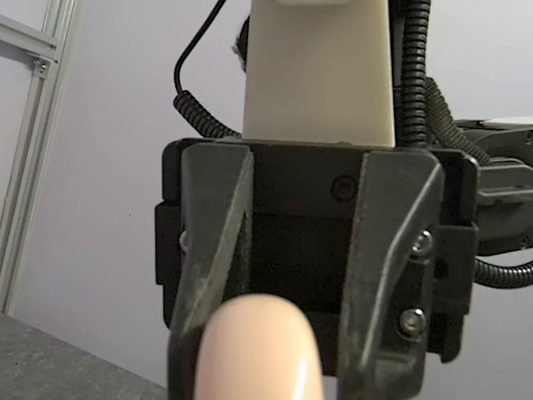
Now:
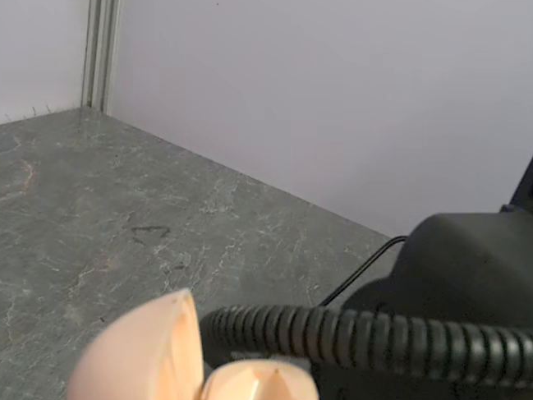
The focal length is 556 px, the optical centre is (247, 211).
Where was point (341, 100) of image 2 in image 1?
hidden
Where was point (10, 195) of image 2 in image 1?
out of view
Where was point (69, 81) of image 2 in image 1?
out of view
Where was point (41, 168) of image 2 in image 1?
out of view
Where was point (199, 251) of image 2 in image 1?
out of view
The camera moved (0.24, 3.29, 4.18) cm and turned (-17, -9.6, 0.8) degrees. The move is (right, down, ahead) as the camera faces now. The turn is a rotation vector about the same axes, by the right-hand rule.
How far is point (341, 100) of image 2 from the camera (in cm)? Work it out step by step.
Same point in image 1: hidden, so can't triangulate
Estimated depth ≈ 75.2 cm
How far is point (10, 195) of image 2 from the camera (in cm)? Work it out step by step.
Same point in image 1: out of view, so can't triangulate
Estimated depth ≈ 57.9 cm
